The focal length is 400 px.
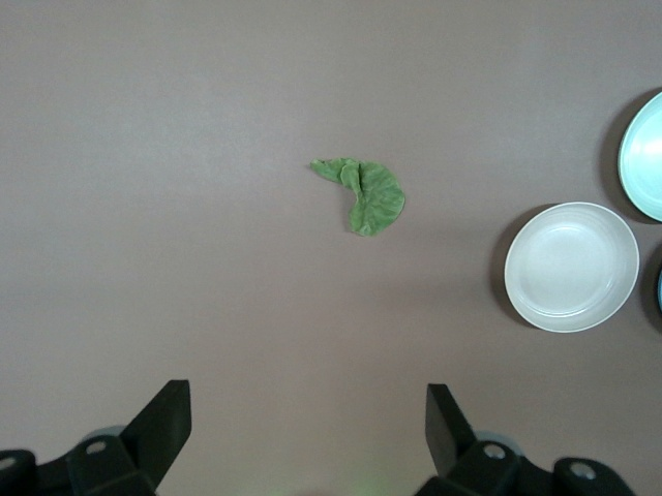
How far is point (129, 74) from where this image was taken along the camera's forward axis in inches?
22.26

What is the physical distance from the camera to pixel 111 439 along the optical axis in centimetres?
11.0

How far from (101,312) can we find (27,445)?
0.908 feet

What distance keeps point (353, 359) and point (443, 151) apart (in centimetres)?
34.7

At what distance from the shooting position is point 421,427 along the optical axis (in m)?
0.66

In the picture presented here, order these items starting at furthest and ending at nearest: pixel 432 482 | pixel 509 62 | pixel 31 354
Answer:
1. pixel 31 354
2. pixel 509 62
3. pixel 432 482

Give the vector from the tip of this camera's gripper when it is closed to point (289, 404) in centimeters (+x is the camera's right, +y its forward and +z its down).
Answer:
(-6.3, 48.9, 18.6)

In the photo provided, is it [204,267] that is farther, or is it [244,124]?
[204,267]

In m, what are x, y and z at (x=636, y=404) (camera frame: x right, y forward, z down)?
(0.494, 0.649, 0.249)

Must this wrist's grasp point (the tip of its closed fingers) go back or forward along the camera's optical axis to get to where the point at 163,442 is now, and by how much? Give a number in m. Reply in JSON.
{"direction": "back", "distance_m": 0.036}

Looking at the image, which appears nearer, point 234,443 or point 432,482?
point 432,482

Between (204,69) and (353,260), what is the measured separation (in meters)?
0.35

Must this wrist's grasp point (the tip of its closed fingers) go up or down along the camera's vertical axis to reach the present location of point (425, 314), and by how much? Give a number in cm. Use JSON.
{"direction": "down", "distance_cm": 3.5}

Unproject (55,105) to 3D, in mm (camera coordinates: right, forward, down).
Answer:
(-402, 573, -212)

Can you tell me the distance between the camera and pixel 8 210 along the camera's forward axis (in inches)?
23.61

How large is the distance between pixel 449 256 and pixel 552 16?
0.36 metres

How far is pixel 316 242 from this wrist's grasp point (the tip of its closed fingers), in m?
0.45

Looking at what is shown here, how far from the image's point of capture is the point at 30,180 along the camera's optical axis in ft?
1.94

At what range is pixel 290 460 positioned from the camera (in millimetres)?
671

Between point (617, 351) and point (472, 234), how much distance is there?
12.16 inches

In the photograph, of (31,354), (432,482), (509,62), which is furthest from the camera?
(31,354)

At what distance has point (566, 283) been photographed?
607mm

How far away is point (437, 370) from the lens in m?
0.64

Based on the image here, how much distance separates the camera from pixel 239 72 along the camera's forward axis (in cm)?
56.5

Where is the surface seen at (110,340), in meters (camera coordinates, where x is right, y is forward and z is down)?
(-0.358, 0.635, 0.141)

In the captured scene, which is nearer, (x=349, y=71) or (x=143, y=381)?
(x=349, y=71)

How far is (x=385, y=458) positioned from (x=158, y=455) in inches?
24.77
